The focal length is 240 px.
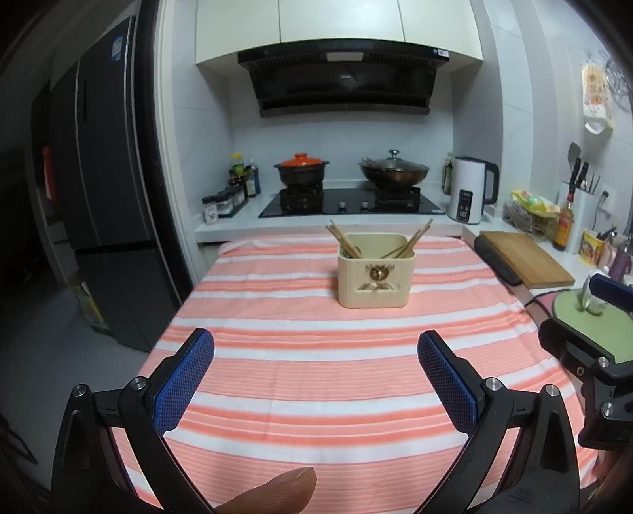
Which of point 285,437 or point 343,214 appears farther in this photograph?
point 343,214

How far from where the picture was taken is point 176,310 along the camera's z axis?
3.301 ft

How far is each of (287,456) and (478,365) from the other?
14.20 inches

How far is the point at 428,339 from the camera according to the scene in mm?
98

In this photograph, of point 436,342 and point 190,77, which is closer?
point 436,342

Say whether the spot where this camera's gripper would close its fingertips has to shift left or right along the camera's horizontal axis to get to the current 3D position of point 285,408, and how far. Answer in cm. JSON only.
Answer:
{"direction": "left", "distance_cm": 4.4}

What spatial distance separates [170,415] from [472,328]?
1.763 ft

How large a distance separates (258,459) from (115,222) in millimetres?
1098

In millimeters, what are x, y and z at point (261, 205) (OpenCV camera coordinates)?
(-249, -266, 1112)

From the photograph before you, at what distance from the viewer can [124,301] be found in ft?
3.44

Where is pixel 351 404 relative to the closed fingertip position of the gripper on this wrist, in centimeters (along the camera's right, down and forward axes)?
(5.9, 18.6, 19.8)

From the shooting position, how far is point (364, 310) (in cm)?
52.1

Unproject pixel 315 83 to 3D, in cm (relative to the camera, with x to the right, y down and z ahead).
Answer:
(0.4, -83.2, 92.4)

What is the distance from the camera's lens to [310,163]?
985mm

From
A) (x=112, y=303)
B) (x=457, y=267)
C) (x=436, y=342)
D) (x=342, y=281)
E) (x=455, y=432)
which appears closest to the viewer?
(x=436, y=342)

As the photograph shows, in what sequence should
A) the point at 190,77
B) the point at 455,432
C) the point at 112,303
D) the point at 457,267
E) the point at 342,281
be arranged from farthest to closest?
1. the point at 112,303
2. the point at 190,77
3. the point at 457,267
4. the point at 342,281
5. the point at 455,432

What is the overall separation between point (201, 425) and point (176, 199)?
741mm

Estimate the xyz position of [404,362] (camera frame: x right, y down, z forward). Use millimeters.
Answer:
(160, 179, 387)

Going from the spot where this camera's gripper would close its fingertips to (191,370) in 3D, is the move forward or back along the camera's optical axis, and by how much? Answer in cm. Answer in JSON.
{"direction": "back", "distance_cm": 4.6}

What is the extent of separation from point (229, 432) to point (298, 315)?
0.29m

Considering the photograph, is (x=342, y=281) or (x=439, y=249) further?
(x=439, y=249)

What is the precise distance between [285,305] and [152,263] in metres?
0.72

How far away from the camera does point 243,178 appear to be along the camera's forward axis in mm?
1206

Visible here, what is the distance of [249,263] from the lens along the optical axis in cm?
73.1

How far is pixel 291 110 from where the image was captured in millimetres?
1075

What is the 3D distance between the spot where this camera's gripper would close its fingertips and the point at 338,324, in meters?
0.37

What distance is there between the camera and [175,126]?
0.69 meters
